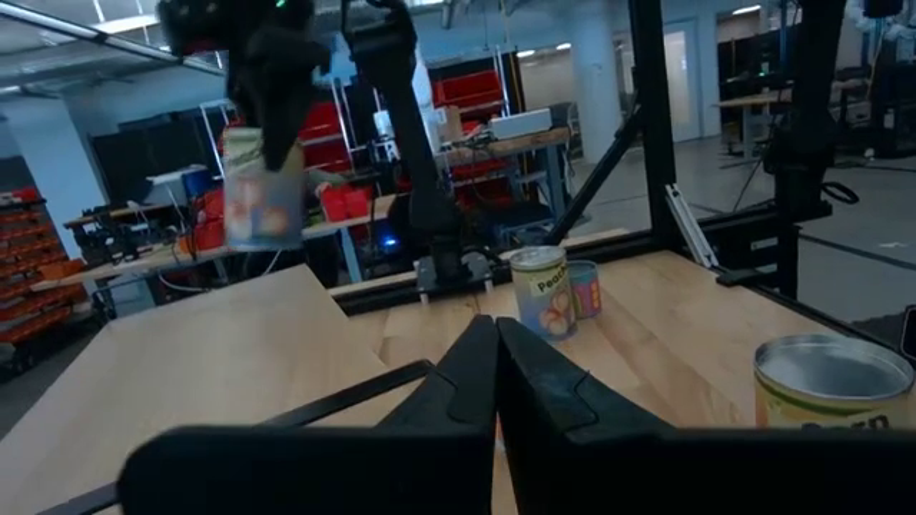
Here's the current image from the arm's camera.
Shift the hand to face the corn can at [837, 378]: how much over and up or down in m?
0.198 m right and 0.092 m down

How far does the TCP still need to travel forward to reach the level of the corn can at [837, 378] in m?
0.121 m

